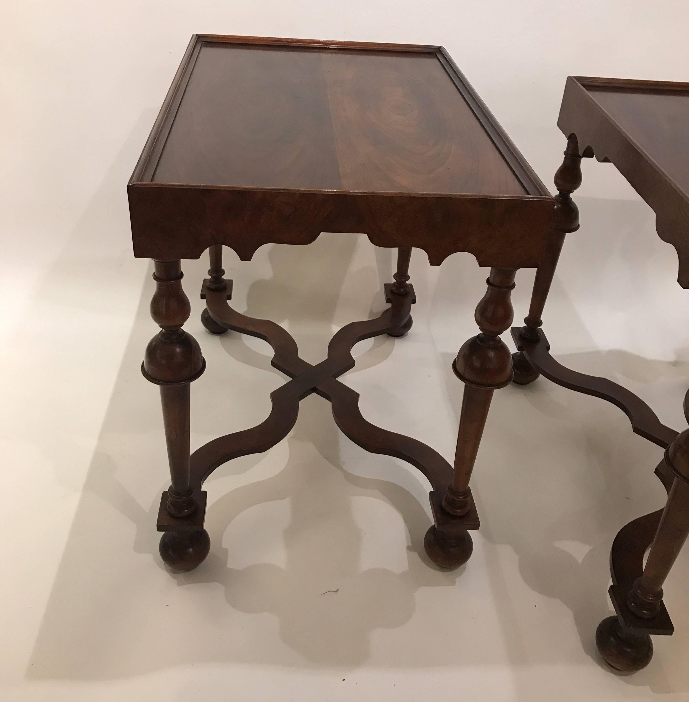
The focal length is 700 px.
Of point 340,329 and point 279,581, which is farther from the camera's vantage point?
point 340,329

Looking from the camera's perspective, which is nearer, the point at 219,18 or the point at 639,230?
the point at 219,18

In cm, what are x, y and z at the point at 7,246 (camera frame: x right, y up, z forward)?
(-76, 23, 158)

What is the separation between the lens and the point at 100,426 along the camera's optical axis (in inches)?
49.7

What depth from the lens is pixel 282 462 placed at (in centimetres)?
122

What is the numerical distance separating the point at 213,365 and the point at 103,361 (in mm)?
222

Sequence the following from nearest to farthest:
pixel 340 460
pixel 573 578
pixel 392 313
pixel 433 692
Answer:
pixel 433 692, pixel 573 578, pixel 340 460, pixel 392 313

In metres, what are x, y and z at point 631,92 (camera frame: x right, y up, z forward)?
(0.46, 0.42, 1.13)

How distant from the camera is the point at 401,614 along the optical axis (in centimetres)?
97

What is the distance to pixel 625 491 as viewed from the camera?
4.00ft

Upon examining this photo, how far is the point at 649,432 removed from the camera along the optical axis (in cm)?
119

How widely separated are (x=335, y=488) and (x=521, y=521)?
1.01ft

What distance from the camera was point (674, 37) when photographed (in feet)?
4.91

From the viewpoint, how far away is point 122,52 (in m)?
1.43

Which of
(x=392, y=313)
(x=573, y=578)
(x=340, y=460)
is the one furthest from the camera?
(x=392, y=313)

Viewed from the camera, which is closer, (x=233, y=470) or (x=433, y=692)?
(x=433, y=692)

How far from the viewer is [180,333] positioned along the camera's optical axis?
85 centimetres

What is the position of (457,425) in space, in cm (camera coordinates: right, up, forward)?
(21, -14, 133)

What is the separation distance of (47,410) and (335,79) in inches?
30.5

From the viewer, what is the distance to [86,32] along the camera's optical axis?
140cm

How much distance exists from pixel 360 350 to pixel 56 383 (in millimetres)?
621

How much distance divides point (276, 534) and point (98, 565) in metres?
0.26

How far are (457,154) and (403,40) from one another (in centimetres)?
73
